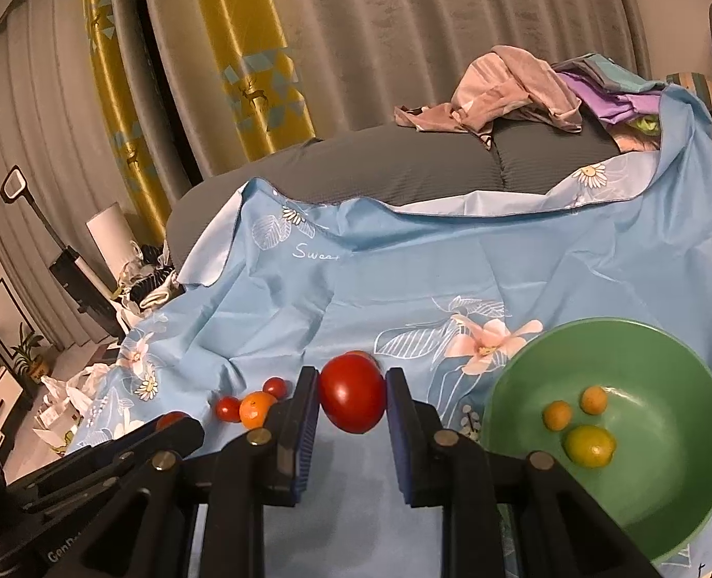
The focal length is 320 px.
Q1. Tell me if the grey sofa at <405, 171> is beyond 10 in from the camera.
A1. yes

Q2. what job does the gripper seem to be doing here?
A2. sorting fruit into a bowl

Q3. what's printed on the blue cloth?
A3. it has flowers and leaves printed on it, plus a bit of white lettering.

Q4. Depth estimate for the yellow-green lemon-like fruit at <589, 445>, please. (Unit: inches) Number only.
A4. 6.5

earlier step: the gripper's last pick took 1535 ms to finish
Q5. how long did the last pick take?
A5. the last pick took 1535 ms.

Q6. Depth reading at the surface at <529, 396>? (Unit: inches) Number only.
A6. 9.0

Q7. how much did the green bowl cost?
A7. can't tell from the photo

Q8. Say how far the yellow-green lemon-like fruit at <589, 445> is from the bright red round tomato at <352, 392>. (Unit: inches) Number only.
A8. 7.9

